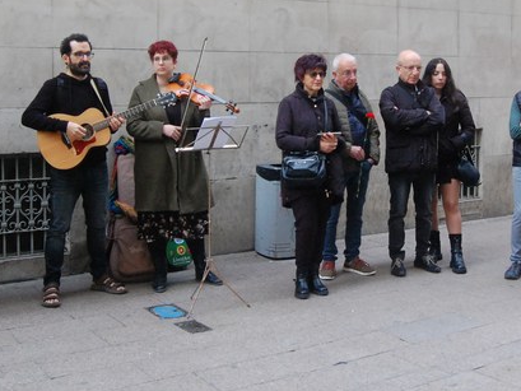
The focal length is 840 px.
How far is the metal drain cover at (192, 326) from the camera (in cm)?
569.5
